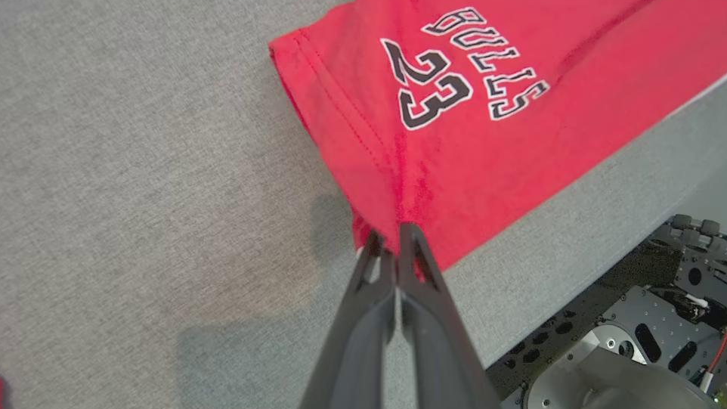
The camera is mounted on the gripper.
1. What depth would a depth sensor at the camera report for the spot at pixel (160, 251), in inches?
7.3
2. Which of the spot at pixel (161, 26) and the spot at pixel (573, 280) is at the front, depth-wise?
spot at pixel (161, 26)
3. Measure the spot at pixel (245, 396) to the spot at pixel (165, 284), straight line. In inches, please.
2.7
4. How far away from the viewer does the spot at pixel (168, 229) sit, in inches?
7.3
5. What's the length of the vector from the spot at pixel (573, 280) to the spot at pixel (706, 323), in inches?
17.5
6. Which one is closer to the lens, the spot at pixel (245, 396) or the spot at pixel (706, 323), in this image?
spot at pixel (245, 396)
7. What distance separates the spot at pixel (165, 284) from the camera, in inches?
7.3
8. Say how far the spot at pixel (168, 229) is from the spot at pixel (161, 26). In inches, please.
3.9
